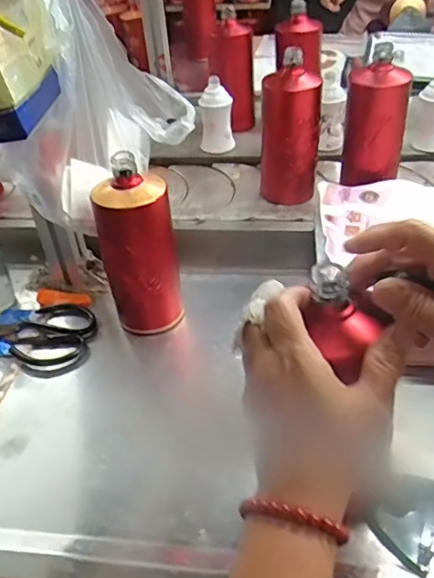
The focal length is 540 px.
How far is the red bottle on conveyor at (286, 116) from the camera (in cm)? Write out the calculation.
Edge pixels: (293, 46), (286, 205)
Real span ≈ 23.4 cm
Apparent span = √((293 − 286)² + (205 − 46)²) = 159 px
Distance from the camera = focal length × real span / apparent span = 540 × 23.4 / 159 = 79.5 cm
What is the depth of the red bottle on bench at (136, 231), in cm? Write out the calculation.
Edge pixels: (121, 150), (156, 333)
Real span ≈ 21.1 cm
Apparent span = √((156 − 121)² + (333 − 150)²) = 186 px
Distance from the camera = focal length × real span / apparent span = 540 × 21.1 / 186 = 61.3 cm
